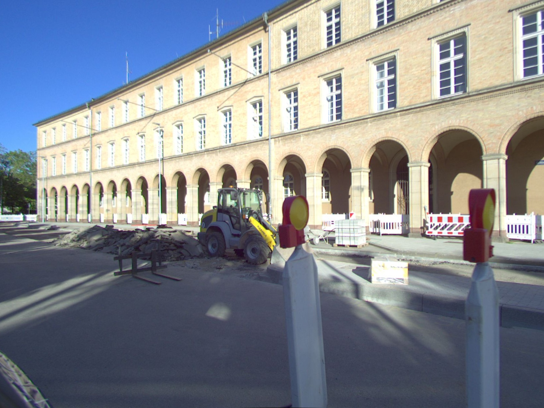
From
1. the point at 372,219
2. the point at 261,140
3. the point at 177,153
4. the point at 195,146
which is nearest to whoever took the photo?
the point at 372,219

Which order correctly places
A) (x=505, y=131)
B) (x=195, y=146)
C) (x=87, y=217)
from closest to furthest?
(x=505, y=131)
(x=195, y=146)
(x=87, y=217)

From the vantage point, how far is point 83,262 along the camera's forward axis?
32.7 ft

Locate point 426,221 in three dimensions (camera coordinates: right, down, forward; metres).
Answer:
(7.05, 0.75, 15.19)

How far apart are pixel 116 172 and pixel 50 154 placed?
17.9 meters

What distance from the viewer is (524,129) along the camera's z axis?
48.2 feet

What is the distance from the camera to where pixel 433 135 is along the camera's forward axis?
1475cm

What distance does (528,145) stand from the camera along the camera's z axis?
14.8m

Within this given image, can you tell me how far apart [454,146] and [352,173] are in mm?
6034

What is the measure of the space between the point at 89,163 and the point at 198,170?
66.3 ft

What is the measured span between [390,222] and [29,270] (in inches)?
563

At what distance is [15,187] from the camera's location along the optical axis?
7059 centimetres

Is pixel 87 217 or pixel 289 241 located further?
pixel 87 217

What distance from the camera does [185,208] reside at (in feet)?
110

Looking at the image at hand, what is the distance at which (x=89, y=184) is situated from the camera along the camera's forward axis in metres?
40.2

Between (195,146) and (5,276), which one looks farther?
(195,146)

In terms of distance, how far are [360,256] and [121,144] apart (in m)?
31.0

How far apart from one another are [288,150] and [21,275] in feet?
49.7

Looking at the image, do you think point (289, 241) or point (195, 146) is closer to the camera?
point (289, 241)

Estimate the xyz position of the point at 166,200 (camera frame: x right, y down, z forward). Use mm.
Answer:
(-11010, -378, 35774)

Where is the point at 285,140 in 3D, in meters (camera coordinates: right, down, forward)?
(0.84, -3.80, 20.93)

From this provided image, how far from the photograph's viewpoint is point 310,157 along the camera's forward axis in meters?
19.6

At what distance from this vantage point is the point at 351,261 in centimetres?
1105
